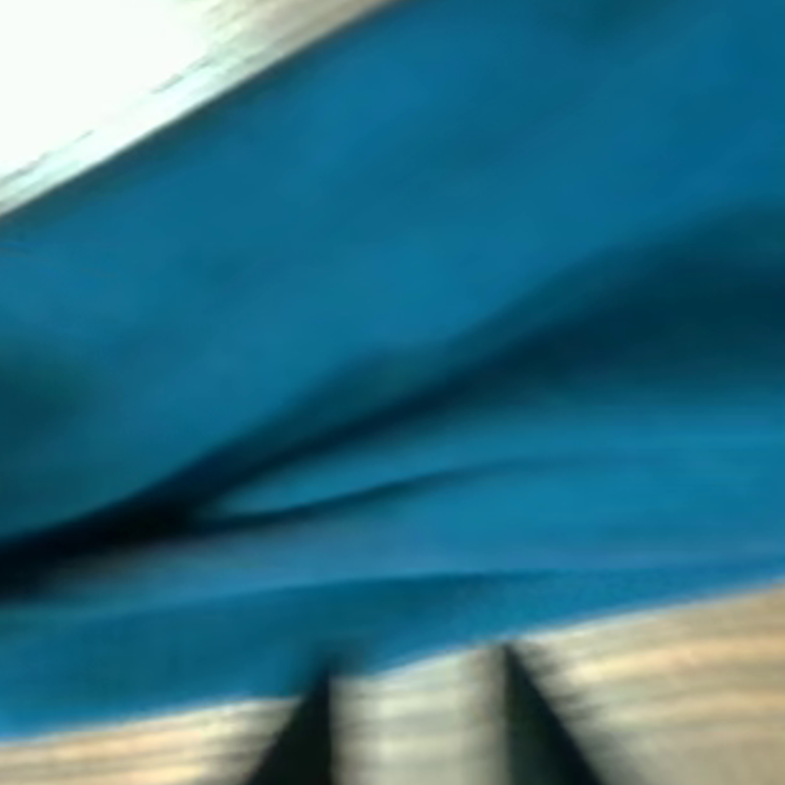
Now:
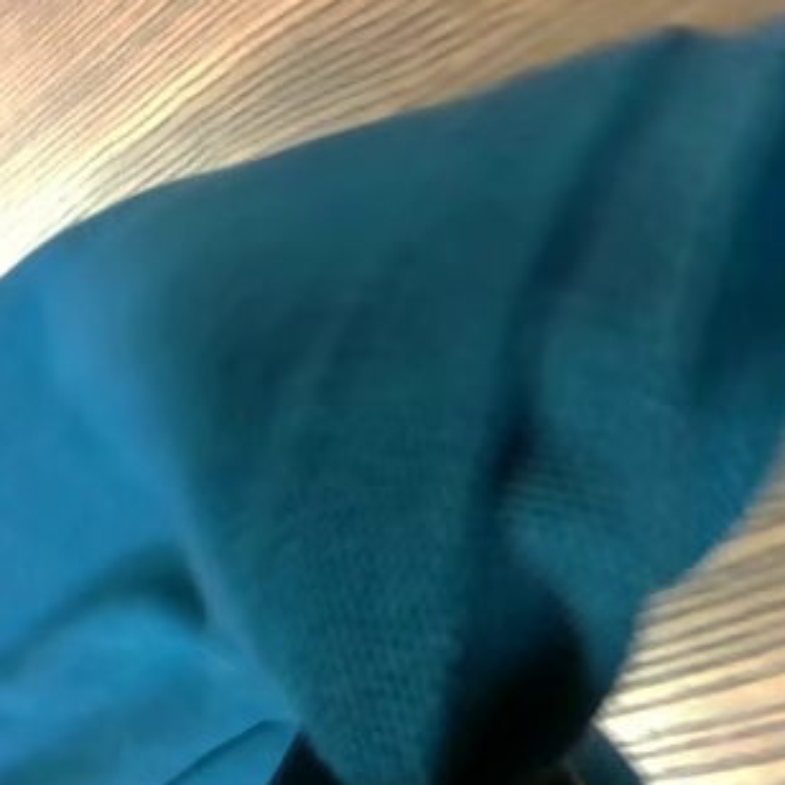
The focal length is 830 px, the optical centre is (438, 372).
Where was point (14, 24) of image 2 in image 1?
out of view
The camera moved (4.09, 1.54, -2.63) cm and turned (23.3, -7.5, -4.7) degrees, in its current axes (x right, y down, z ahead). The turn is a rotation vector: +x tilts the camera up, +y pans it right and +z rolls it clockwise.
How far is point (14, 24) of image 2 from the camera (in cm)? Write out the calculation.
Same point in image 1: out of view, so can't triangulate
Estimated depth ≈ 22.3 cm
